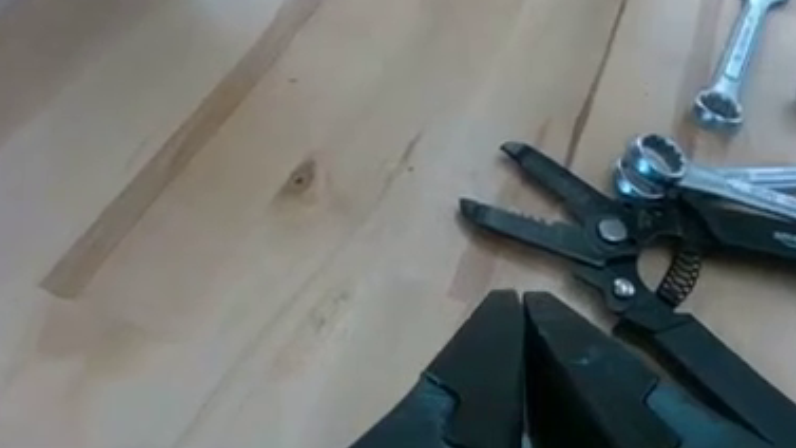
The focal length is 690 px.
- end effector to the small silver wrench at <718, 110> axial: 180 mm
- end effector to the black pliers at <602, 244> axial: 109 mm
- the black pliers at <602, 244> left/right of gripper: right
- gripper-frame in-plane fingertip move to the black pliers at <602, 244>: right 36 mm; down 35 mm
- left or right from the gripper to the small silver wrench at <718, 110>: right
